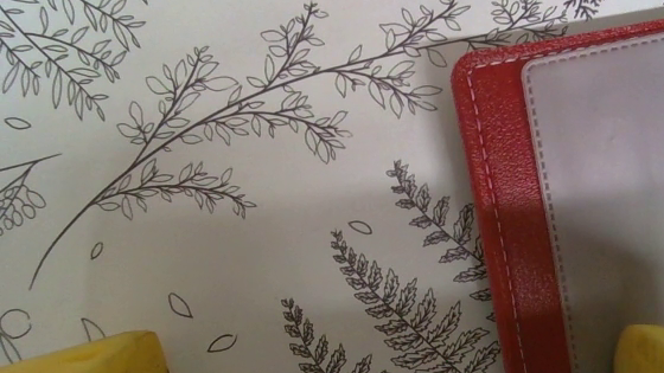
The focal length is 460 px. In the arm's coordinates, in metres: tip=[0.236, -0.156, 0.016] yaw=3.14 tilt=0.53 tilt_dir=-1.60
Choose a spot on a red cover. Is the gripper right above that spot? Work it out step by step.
Red cover: at (489, 91)
Where the gripper would land: (391, 342)
Offset right in the image ≈ 0.021 m
Offset up in the image ≈ 0.052 m
Image right, in the arm's axes = (cos(yaw), sin(yaw)) = (cos(3.14), sin(3.14)) = (-1.000, 0.002)
Image up, in the arm's axes = (-sin(yaw), cos(yaw)) = (-0.002, -1.000)
Move = offset right × image right + offset up × image up = 0.021 × (-1.000, 0.002) + 0.052 × (-0.002, -1.000) = (-0.021, -0.052) m
New position = tip + move = (0.236, -0.156) + (-0.021, -0.052) = (0.215, -0.208) m
Distance to move = √((-0.021)² + (-0.052)²) = 0.056 m
Lined up (within 0.02 m)? 0.056 ≥ 0.02, so no
